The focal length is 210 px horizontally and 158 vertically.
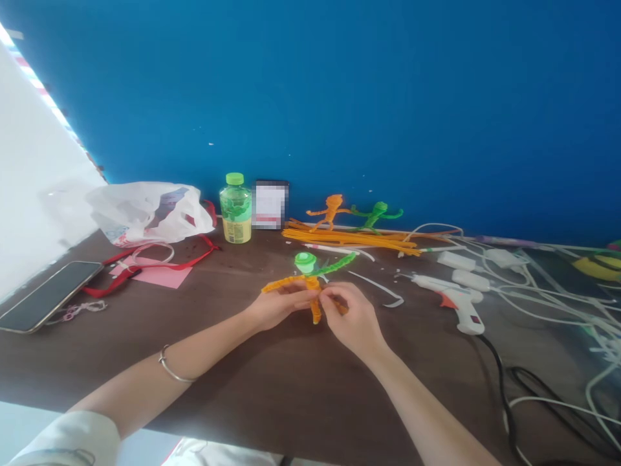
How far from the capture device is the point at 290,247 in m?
0.49

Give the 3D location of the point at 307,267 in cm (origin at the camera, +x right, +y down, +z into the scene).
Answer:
(-0.6, 6.7, 31.1)

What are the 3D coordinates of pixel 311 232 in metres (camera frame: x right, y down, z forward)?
(0.000, -0.001, 0.524)

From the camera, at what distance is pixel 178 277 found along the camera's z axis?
35.1 centimetres

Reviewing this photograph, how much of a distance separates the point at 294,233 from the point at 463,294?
334 millimetres

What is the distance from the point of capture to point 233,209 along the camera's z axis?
1.189 ft

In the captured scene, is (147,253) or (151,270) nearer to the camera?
(151,270)

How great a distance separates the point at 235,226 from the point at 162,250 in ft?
0.61

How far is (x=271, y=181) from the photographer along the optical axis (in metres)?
0.45

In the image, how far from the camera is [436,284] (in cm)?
45.8

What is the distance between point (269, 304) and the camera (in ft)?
0.95

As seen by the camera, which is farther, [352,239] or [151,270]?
[352,239]

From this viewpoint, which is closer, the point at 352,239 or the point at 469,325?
the point at 469,325

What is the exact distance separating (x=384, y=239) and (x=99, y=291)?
2.024 ft

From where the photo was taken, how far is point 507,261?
58.5 cm

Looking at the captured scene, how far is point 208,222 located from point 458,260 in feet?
1.75

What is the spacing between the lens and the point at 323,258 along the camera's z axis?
48.1 centimetres

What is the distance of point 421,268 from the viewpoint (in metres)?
0.52

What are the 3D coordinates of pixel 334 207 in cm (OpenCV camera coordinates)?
(4.8, -7.6, 49.5)

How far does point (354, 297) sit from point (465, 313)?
9.17 inches

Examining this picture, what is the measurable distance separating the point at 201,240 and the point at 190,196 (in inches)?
6.77
